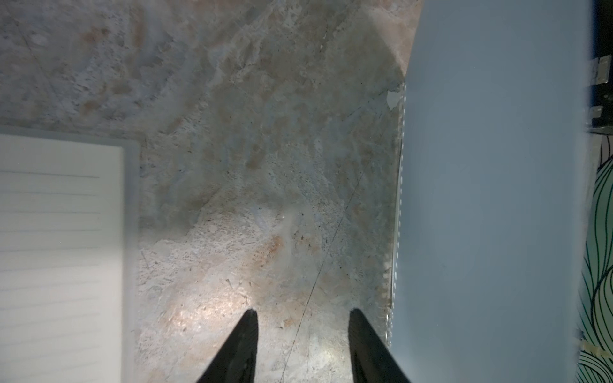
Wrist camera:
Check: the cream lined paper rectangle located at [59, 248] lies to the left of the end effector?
Yes.
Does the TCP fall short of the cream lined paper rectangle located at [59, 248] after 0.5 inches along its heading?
Yes.
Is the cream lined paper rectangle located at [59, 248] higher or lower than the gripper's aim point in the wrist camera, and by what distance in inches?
0.6 inches up.
